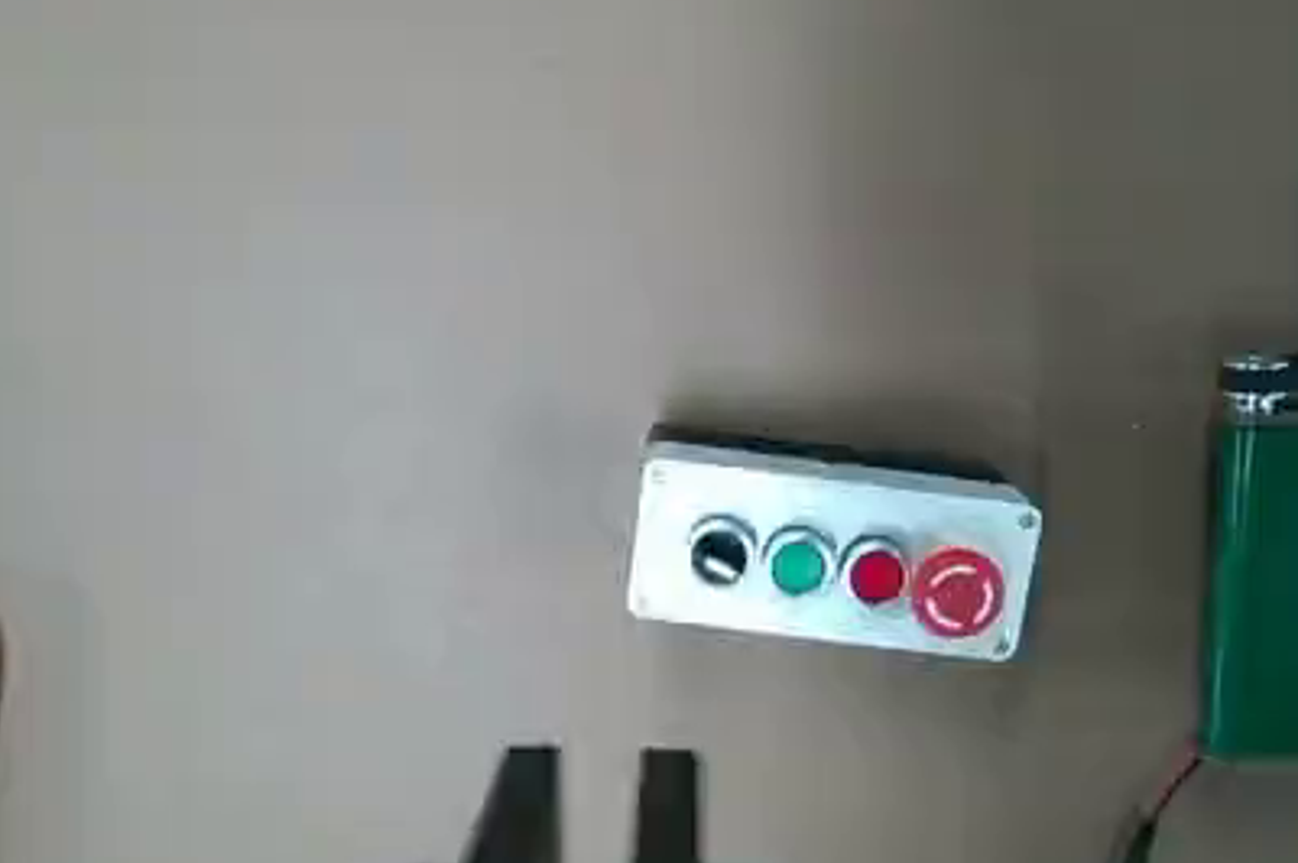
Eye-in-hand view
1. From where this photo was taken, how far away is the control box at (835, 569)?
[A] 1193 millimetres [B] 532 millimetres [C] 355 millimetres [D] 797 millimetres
[B] 532 millimetres
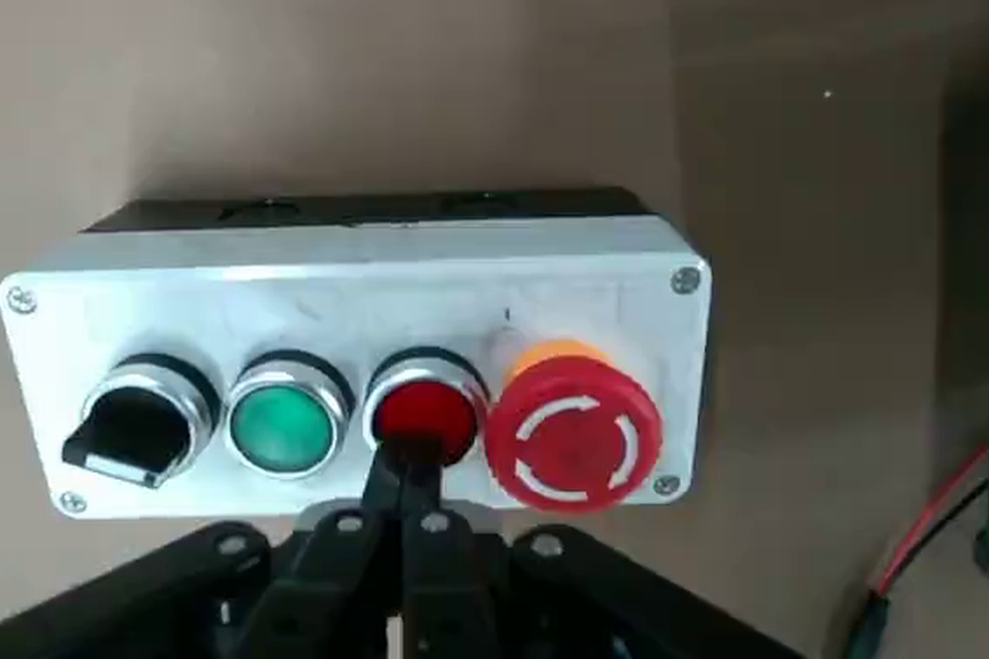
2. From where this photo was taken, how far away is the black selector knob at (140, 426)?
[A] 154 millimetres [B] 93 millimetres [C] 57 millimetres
[A] 154 millimetres
